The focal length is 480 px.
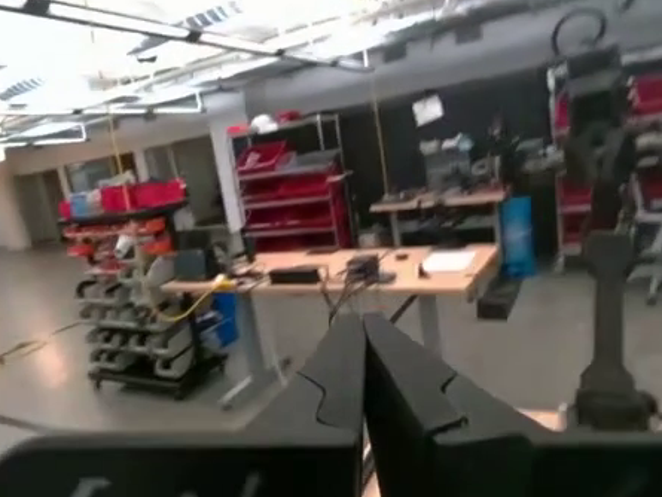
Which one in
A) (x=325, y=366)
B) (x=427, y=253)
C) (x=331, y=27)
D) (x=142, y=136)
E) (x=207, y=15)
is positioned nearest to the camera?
(x=325, y=366)

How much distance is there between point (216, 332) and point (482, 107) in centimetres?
352.1

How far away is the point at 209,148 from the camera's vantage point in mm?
6229

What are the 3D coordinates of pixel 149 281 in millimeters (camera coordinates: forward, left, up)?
(2963, 1130, -209)

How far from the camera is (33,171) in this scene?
5.996m

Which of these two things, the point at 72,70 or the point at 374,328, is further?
the point at 72,70

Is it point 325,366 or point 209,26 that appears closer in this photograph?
point 325,366

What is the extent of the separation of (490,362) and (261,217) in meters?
3.948

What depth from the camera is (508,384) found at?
2.782 metres

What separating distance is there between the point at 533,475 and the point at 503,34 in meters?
5.507

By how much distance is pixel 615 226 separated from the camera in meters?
0.811

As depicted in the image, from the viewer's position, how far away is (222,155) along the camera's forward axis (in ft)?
20.575

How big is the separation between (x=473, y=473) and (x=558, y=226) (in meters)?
5.137

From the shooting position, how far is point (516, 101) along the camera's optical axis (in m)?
4.856

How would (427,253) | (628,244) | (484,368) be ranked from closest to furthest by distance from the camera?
(628,244) → (427,253) → (484,368)

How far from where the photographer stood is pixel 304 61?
565.1cm

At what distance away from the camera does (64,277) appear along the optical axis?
602.3 centimetres

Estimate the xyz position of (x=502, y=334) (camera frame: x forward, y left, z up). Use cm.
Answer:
(348.7, -123.3, -61.9)

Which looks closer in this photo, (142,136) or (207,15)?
(207,15)

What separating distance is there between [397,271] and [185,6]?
339.4 centimetres

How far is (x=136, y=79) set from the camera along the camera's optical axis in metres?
5.703

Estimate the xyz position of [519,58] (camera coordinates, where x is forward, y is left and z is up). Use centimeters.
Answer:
(479.9, -186.1, 187.1)

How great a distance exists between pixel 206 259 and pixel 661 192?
3566mm
